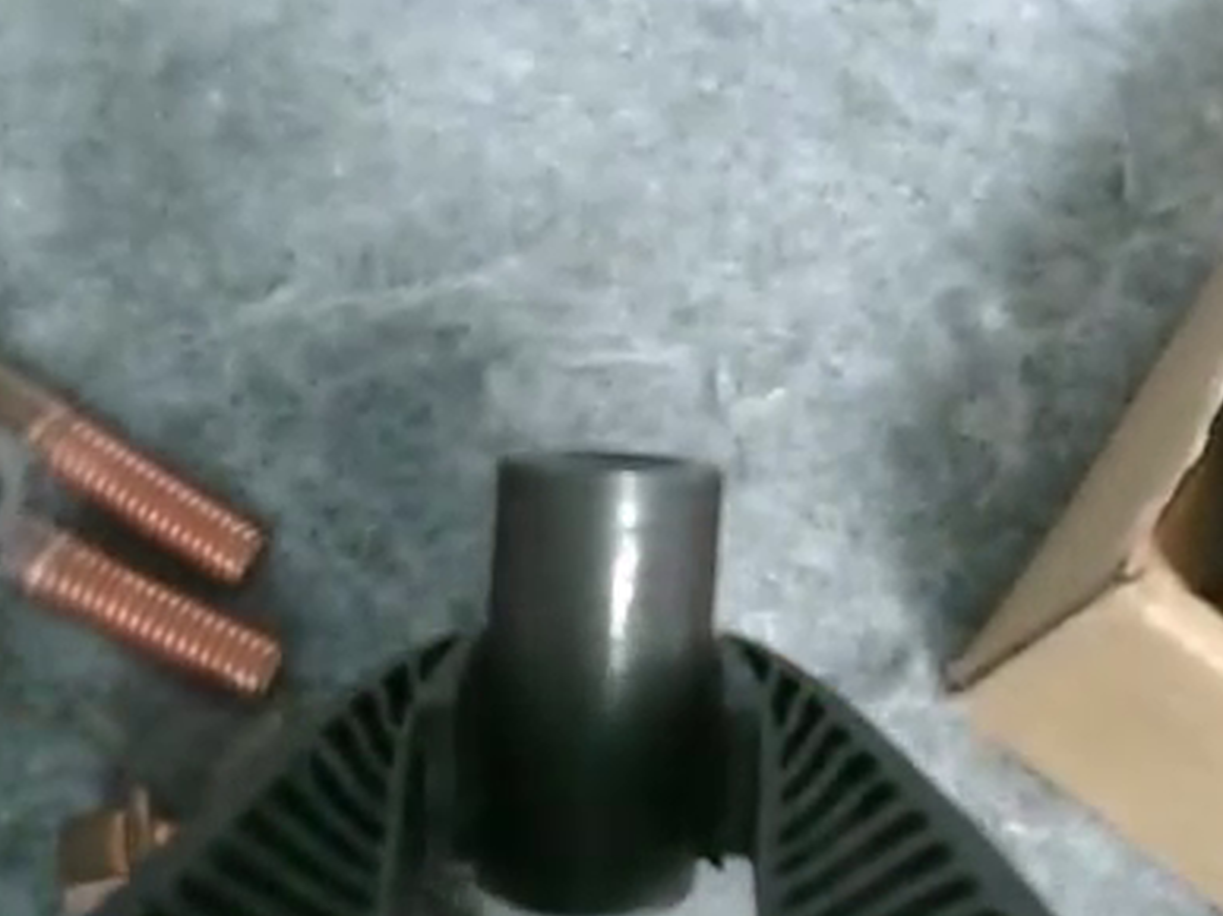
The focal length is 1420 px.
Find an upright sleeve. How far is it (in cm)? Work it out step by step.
Location: (602, 563)
Opposite edges: (468, 677), (720, 692)
Size in the image = √((720 − 468)² + (692 − 677)²) = 252 px
Real size ≈ 2.2 cm
Depth = focal length × real size / size in the image = 1420 × 2.2 / 252 = 12.4 cm
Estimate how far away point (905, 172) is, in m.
0.20
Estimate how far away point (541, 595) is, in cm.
12.1
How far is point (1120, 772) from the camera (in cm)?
15.7
